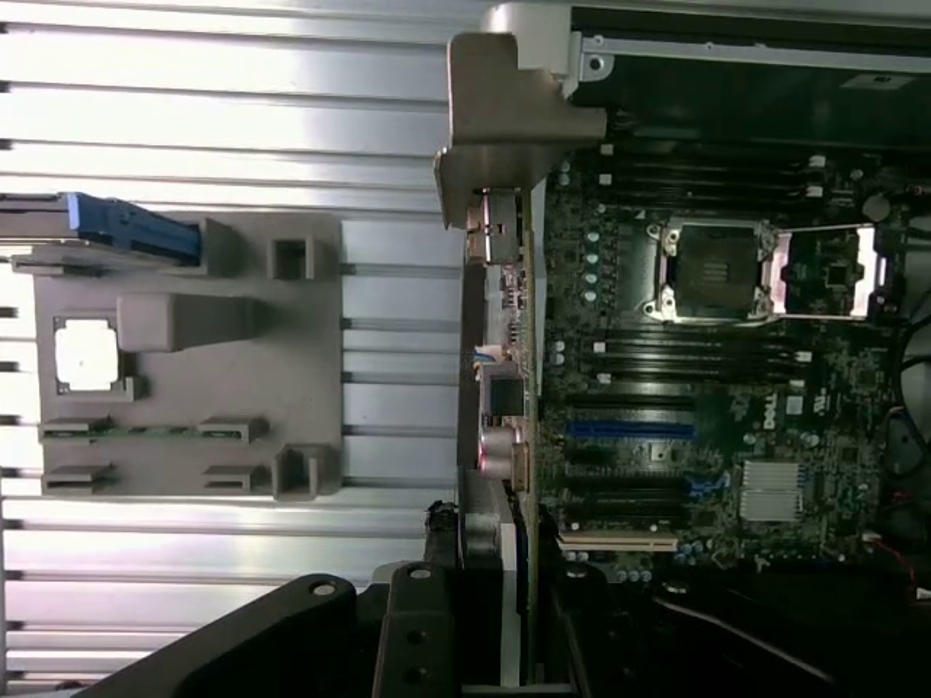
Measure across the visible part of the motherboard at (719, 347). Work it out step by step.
Physical span ≈ 30.3 cm
Edges: (701, 565), (737, 149)
Span in the image = √((737 − 701)² + (565 − 149)²) = 418 px
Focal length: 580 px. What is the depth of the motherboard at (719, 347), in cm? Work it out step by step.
Depth = focal length × physical span ÷ span in the image = 580 × 30.3 ÷ 418 = 42.0 cm
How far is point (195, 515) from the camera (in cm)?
43.0
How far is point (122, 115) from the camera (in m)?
0.406
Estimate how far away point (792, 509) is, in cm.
42.0
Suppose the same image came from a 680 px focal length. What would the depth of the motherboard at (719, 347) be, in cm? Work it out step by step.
Depth = focal length × physical span ÷ span in the image = 680 × 30.3 ÷ 418 = 49.3 cm
